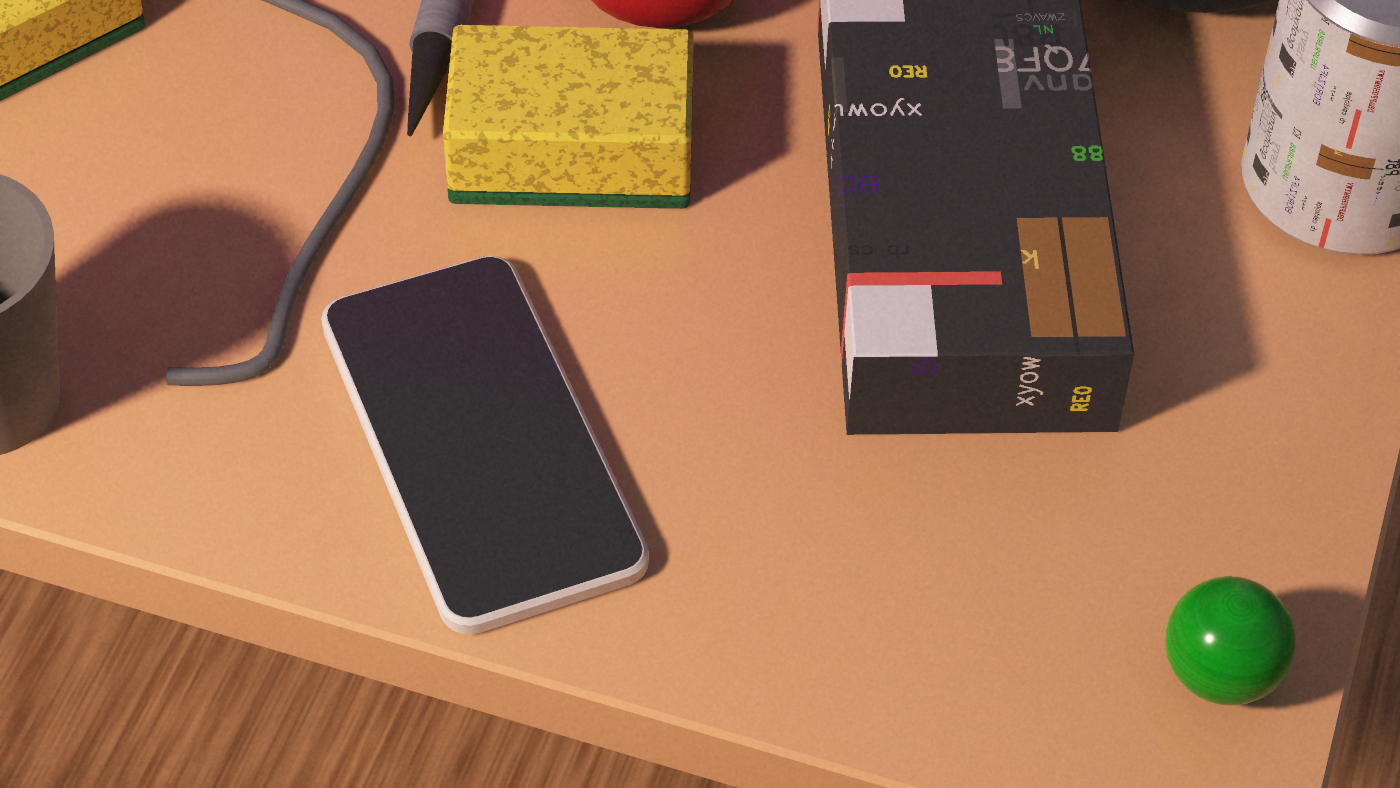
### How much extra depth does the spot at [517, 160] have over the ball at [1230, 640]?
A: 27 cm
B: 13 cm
B

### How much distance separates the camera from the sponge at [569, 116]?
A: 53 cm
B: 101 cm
B

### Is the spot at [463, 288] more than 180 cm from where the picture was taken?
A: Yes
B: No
B

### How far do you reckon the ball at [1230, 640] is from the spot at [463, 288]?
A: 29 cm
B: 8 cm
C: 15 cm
A

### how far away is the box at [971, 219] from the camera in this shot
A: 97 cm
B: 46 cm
A

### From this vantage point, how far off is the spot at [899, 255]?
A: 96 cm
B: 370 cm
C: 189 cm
A

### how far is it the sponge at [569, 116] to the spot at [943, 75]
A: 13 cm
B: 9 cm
A

